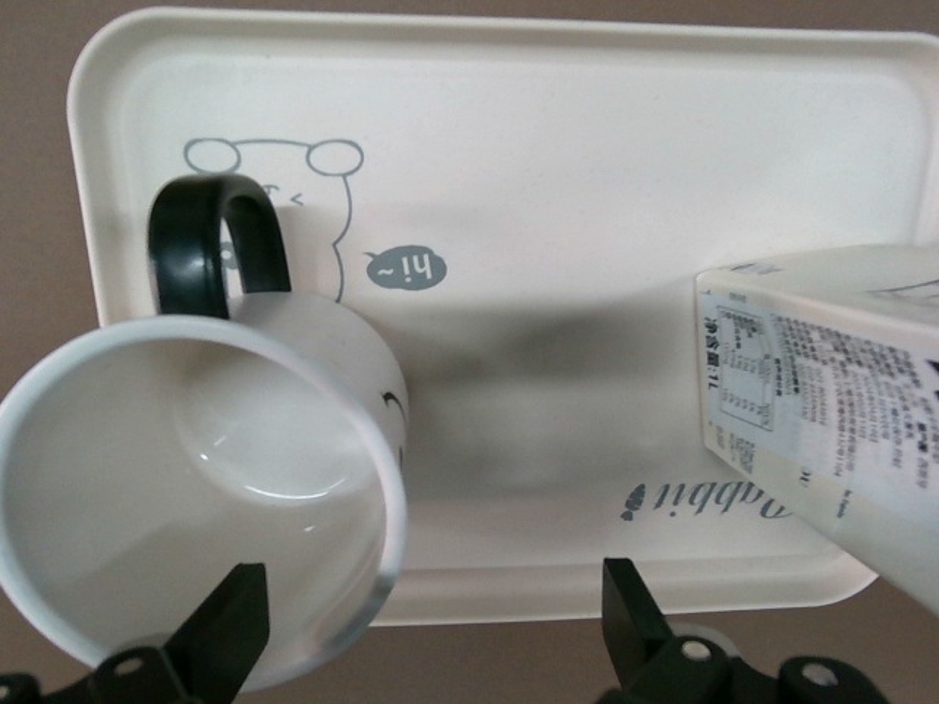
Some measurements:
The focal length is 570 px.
Query: answer left or right: which way must the cup move to be horizontally centred in the image?
Result: right
Query: From the camera's view, to reach the cup, which way must the tray at (514,189) travel horizontally?
Result: left
Query: Which horizontal direction in the frame leads the handle to the tray at (514,189)?
Result: right
Query: If the tray at (514,189) were pushed to the handle, would it move closer to the viewer or farther from the viewer?
Result: closer
Query: To head to the cup, should the handle move down or up in the image?
Result: down
